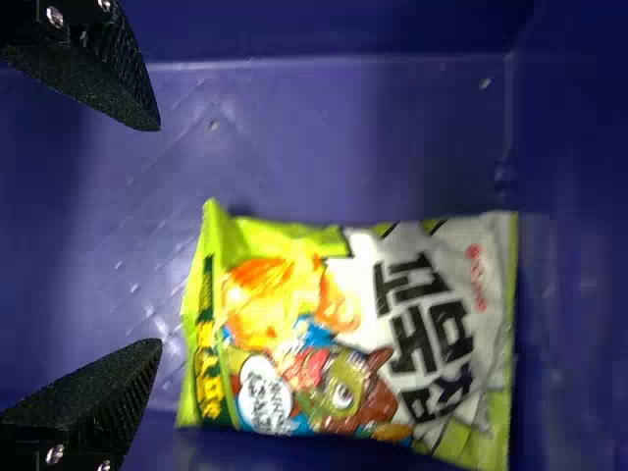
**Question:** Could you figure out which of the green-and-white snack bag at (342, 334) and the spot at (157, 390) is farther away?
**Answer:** the spot at (157, 390)

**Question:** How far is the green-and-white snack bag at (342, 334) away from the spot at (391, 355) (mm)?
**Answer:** 33 millimeters

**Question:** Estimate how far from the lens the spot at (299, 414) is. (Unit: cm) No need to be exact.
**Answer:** 25 centimeters

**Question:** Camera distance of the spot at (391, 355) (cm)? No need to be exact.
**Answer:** 24 centimeters

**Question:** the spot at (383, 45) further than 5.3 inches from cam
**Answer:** yes

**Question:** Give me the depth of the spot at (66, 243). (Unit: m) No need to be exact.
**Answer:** 0.35 meters

